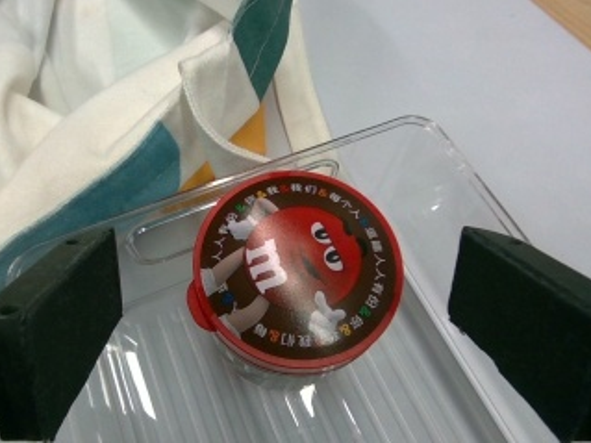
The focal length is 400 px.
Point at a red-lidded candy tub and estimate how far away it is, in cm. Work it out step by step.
Location: (299, 267)
Endpoints: (193, 253), (400, 291)
Apparent size = √((400 - 193)² + (291 - 253)²) = 210 px
Actual size ≈ 6.3 cm
Depth = focal length · actual size / apparent size = 400 · 6.3 / 210 = 12.0 cm
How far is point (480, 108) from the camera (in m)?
0.253
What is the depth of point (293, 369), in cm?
11.0
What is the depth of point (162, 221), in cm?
14.1
